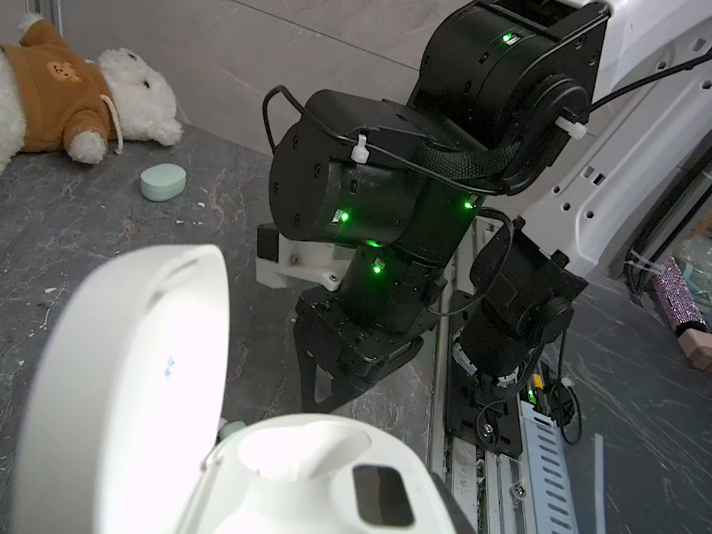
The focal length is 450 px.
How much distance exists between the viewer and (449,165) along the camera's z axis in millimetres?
229

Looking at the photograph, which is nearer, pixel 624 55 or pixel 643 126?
pixel 624 55

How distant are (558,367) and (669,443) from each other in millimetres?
120

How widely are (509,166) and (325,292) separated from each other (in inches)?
5.58

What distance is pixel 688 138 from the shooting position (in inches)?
13.88

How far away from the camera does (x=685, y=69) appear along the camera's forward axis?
1.080ft

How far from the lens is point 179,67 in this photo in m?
0.717

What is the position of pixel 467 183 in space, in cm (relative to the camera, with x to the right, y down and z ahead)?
(5.7, -4.1, 23.9)

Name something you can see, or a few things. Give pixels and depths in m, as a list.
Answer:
- white charging case [305,533]: 0.068 m

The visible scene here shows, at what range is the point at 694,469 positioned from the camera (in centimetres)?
48.4

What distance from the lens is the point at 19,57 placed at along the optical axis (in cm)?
49.1

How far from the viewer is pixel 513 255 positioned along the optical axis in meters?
0.404

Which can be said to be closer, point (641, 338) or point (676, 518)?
point (676, 518)

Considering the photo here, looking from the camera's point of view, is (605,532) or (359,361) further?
(605,532)

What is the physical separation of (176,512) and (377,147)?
16.9 centimetres

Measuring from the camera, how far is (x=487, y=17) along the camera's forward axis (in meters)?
0.237

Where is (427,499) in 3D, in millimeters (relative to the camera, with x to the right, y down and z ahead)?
(12, 36, 76)

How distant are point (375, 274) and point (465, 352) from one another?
0.224 m
